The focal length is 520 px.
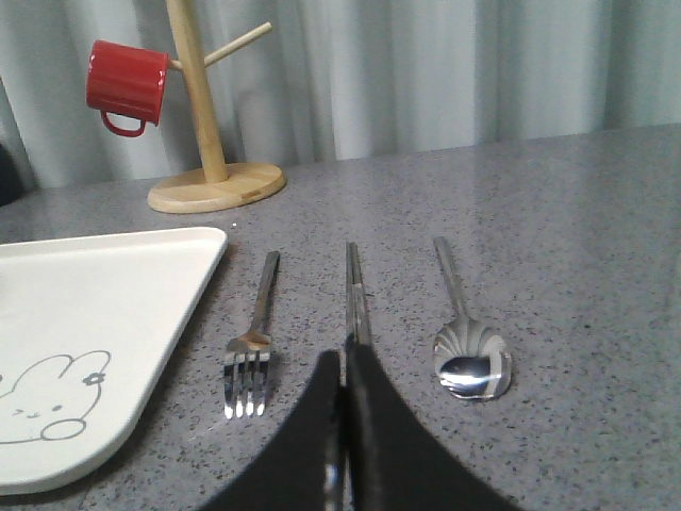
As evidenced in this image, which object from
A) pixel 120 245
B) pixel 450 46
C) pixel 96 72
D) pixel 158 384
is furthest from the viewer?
pixel 450 46

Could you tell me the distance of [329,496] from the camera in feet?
0.212

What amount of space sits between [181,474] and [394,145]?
1.713ft

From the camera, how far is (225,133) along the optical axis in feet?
2.153

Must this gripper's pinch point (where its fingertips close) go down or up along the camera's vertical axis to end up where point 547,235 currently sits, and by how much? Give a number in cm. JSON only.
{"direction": "up", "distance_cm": 3.7}

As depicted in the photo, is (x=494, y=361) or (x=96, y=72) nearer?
(x=494, y=361)

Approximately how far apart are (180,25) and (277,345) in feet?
1.181

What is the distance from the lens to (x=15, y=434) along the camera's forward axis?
0.247m

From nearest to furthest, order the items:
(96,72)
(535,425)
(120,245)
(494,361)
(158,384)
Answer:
(535,425)
(494,361)
(158,384)
(120,245)
(96,72)

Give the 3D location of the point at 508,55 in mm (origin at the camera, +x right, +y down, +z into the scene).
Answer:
(206, -225, 635)

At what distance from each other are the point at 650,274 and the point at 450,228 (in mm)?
145

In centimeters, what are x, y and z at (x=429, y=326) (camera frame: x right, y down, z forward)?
(5.3, 4.7, 29.9)

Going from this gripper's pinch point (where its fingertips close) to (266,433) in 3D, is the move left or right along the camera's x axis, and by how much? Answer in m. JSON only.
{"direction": "left", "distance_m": 0.034}

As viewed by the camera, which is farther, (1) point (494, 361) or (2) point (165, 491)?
(1) point (494, 361)

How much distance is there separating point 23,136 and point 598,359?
677 millimetres

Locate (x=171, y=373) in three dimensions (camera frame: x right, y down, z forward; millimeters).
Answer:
(-89, 70, 282)

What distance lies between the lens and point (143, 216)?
52.6 centimetres

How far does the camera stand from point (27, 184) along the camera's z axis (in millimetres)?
674

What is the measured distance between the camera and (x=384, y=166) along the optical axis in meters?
0.611

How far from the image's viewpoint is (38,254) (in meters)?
0.449

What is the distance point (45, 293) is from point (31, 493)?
0.202m

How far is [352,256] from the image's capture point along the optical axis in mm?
392

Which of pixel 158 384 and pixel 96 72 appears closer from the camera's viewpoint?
pixel 158 384

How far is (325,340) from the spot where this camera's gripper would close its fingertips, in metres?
0.182

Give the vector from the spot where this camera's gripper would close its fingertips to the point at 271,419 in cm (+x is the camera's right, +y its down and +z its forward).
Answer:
(-3.3, 4.9, 12.5)

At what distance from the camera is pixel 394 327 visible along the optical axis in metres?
0.301

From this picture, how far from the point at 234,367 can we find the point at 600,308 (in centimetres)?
20.5
